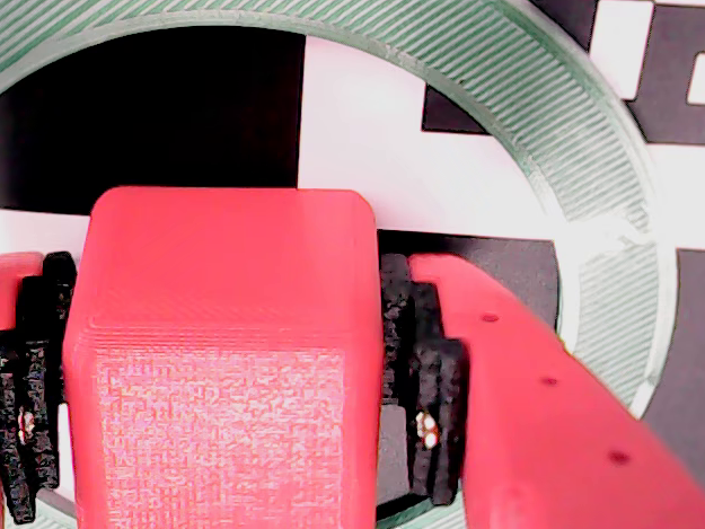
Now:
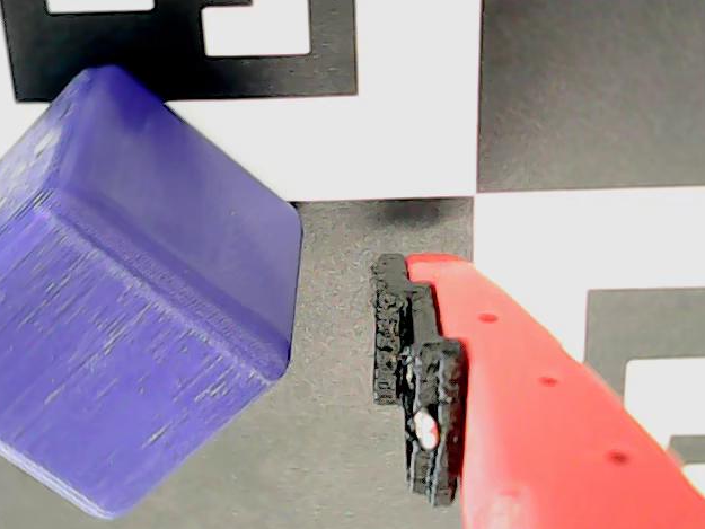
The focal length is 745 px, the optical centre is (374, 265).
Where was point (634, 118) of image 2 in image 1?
out of view
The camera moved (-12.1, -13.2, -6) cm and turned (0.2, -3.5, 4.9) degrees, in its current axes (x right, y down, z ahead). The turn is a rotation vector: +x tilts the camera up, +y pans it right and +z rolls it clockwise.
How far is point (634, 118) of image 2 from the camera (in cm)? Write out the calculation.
Match in image 1: out of view, so can't triangulate
Estimated depth ≈ 13.7 cm
